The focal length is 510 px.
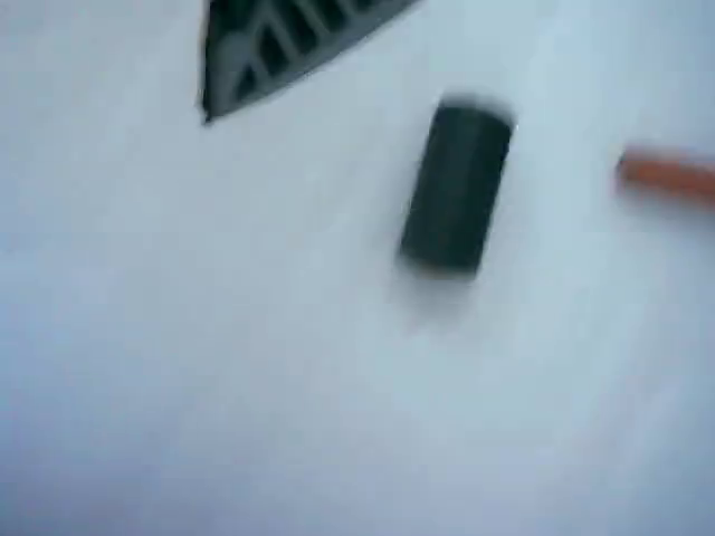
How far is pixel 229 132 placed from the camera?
244 mm

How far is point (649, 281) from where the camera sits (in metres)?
0.23

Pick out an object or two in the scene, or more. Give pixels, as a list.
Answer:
- bolt [667, 174]
- sleeve [457, 189]

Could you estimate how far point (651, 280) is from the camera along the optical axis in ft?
0.77
